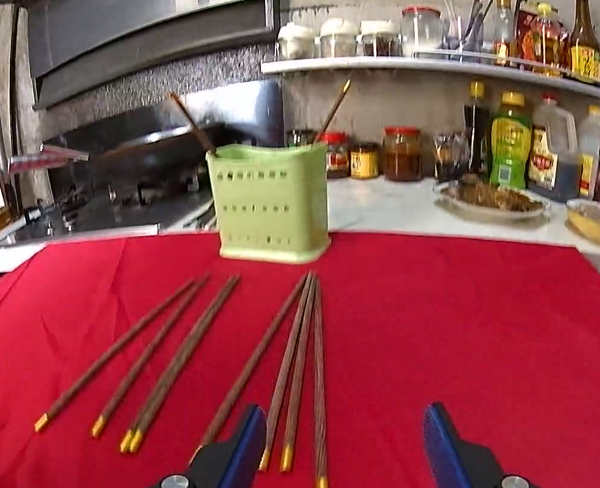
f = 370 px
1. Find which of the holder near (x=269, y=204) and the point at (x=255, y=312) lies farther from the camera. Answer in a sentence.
From the camera's viewpoint, the farther of the holder near (x=269, y=204) and the point at (x=255, y=312) is the holder near (x=269, y=204).
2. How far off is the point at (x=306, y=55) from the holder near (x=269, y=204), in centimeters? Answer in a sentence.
In the real scene, the holder near (x=269, y=204) and the point at (x=306, y=55) are separated by 51.9 cm, point to point.
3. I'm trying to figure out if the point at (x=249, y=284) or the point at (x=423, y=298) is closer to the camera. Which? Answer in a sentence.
Comparing the point at (x=249, y=284) with the point at (x=423, y=298), the nearer to the camera is the point at (x=423, y=298).
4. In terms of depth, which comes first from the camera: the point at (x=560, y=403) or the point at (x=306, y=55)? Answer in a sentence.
Of the point at (x=560, y=403) and the point at (x=306, y=55), the shallower in depth is the point at (x=560, y=403).
